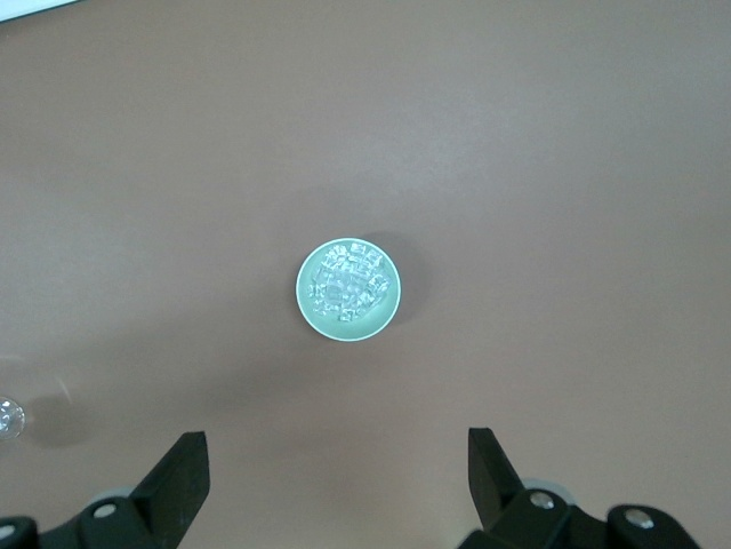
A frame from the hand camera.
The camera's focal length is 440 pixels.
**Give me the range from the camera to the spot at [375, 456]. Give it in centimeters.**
65.9 centimeters

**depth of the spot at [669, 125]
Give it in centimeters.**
58.9 centimeters

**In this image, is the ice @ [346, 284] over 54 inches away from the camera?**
No

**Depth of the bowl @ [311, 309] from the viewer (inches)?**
23.4 inches

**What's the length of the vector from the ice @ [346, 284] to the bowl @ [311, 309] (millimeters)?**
58 millimeters

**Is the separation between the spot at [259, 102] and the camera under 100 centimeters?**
Yes

